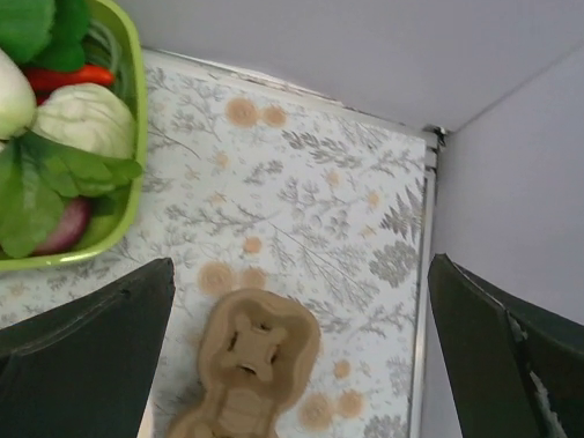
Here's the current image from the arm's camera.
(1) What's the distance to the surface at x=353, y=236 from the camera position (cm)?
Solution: 55.8 cm.
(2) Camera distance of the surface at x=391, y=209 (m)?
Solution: 0.580 m.
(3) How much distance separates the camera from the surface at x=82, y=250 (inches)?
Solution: 15.7 in.
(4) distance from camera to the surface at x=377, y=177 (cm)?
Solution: 58.6 cm.
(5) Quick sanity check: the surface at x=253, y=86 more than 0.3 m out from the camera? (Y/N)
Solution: Y.
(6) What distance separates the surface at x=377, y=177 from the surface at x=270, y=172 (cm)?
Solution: 14.2 cm.
